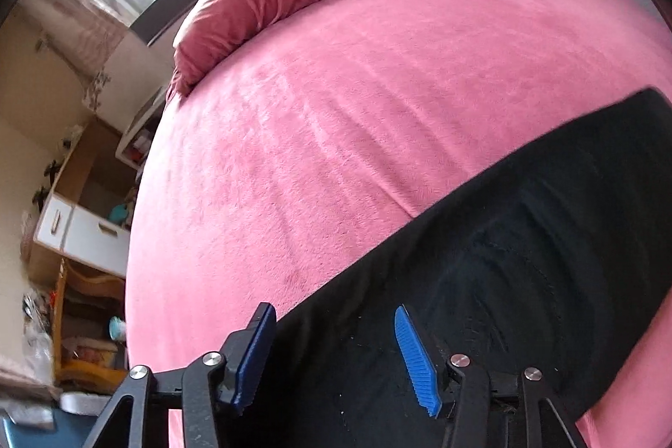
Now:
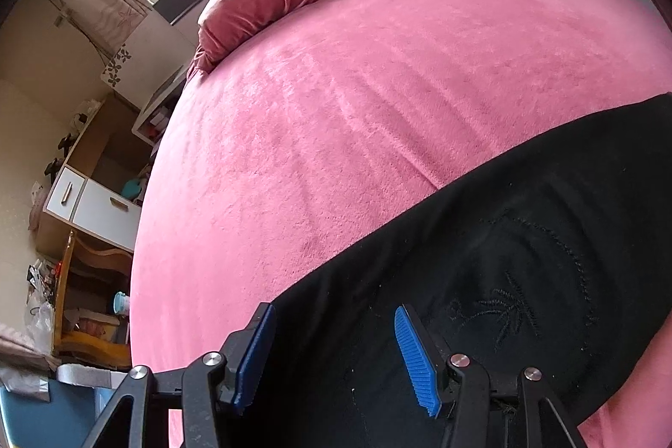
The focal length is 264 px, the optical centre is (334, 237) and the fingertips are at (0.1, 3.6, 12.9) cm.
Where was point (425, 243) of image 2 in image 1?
[400, 272]
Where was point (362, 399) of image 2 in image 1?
[352, 415]
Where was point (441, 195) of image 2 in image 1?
[417, 222]
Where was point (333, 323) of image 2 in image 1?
[316, 352]
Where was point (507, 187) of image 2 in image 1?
[480, 211]
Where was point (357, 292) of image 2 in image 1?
[338, 322]
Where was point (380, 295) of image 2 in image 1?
[360, 323]
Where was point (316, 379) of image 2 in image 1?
[305, 403]
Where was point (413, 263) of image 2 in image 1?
[388, 293]
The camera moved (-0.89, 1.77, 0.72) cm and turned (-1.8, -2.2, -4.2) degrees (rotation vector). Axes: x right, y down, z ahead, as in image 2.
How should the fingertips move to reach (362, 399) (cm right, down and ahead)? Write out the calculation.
In image 1: (352, 415)
Lens distortion: too large to triangulate
Depth: about 13.5 cm
Right of the camera: about 1.7 cm
Down from the camera: about 9.6 cm
Offset = (right, down, depth) - fingertips = (1.7, 9.6, 13.5) - (0.1, 3.6, 12.9) = (1.6, 6.0, 0.6) cm
Between the fingers? no
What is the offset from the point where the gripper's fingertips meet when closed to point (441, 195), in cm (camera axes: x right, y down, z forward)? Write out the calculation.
In image 1: (417, 222)
Lens distortion: too large to triangulate
Depth: about 15.4 cm
Right of the camera: about 6.8 cm
Down from the camera: about -2.7 cm
Offset = (right, down, depth) - fingertips = (6.8, -2.7, 15.4) - (0.1, 3.6, 12.9) = (6.7, -6.3, 2.5) cm
Between the fingers? no
